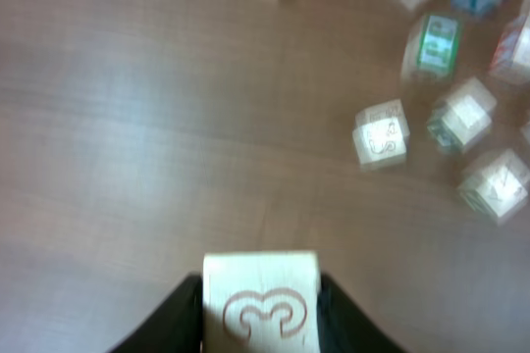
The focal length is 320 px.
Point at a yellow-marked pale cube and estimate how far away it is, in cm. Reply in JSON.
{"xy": [499, 176], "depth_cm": 24.6}
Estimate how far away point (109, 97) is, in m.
0.289
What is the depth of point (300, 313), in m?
0.075
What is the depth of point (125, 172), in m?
0.286
